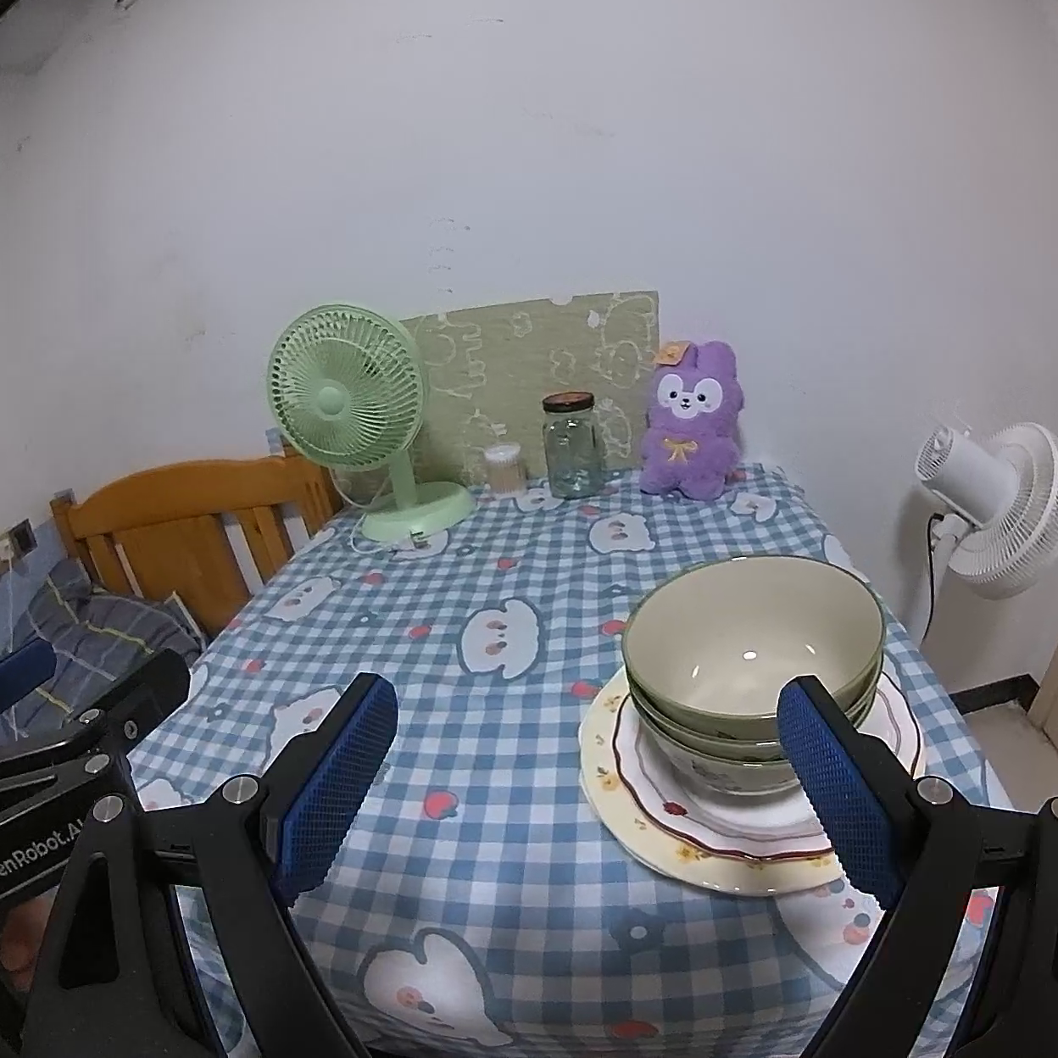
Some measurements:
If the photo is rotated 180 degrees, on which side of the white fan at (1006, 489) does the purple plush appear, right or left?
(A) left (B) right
B
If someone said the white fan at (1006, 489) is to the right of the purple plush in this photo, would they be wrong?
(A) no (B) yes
A
